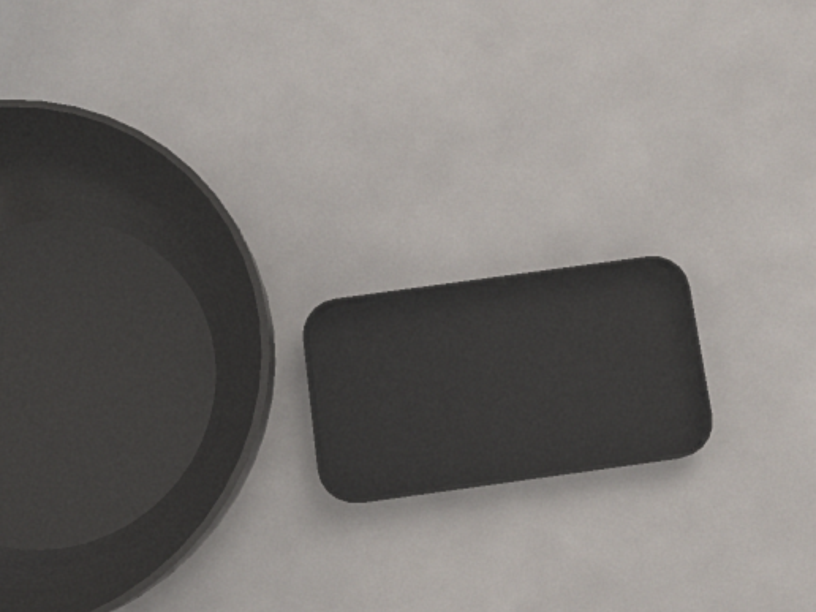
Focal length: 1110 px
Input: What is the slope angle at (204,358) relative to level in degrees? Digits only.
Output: 0
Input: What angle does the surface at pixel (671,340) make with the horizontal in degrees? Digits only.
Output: 0
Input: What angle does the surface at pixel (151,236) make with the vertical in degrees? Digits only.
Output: 56
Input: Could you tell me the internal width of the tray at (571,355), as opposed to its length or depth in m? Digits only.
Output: 0.090
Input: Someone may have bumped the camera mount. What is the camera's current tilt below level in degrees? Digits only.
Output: 78
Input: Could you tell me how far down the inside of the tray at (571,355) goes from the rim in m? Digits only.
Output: 0.010
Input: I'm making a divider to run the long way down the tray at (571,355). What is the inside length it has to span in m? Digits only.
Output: 0.174
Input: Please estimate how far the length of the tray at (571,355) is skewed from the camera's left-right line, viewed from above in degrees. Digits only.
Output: 7
